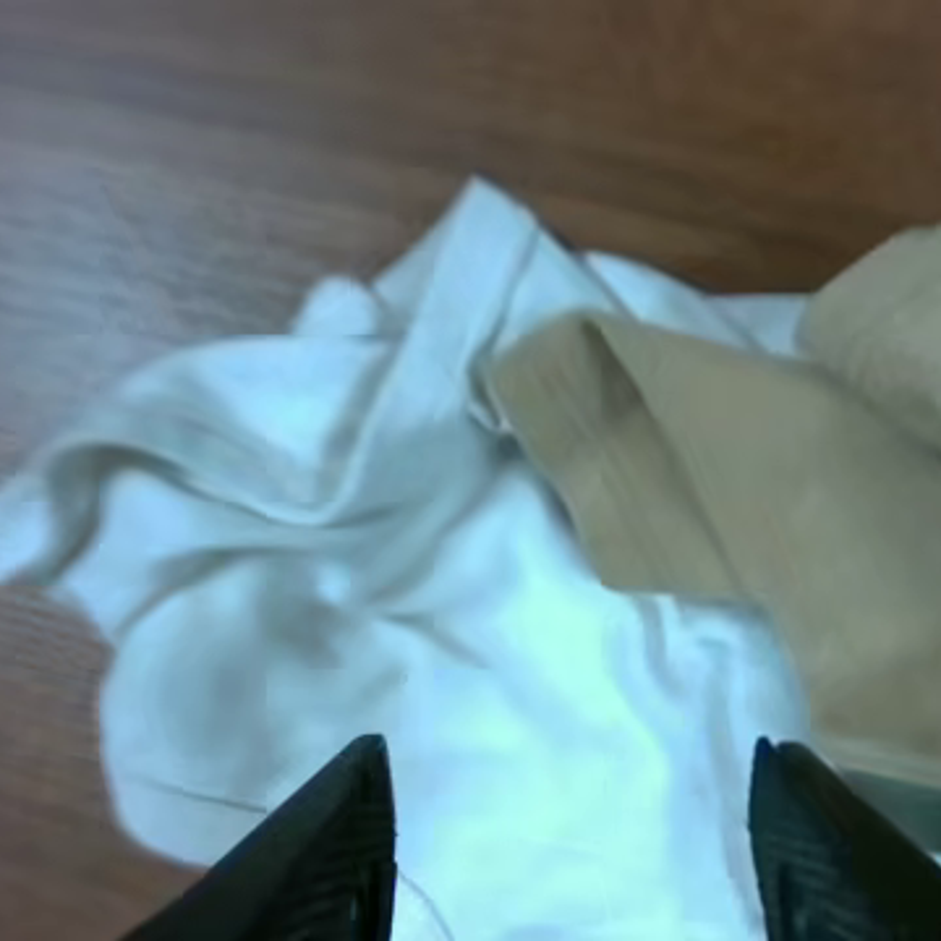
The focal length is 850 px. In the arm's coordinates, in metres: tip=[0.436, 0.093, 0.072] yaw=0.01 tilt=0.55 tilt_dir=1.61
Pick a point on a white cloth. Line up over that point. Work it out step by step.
White cloth: at (283, 513)
Where the gripper would land: (602, 688)
Offset right in the picture ≈ -0.058 m
Offset up in the picture ≈ 0.034 m
Picture right, in the arm's axes = (cos(yaw), sin(yaw)) = (cos(0.01), sin(0.01)) = (1.000, 0.010)
Picture up, in the arm's axes = (-sin(yaw), cos(yaw)) = (-0.010, 1.000)
Move = offset right * picture right + offset up * picture up = -0.058 * (1.000, 0.010) + 0.034 * (-0.010, 1.000) = (-0.058, 0.033) m
Target = tip + move = (0.436, 0.093) + (-0.058, 0.033) = (0.378, 0.126) m
Distance to move = sqrt((-0.058)^2 + 0.033^2) = 0.067 m
Already lined up (within 0.02 m)? 0.067 >= 0.02, so no
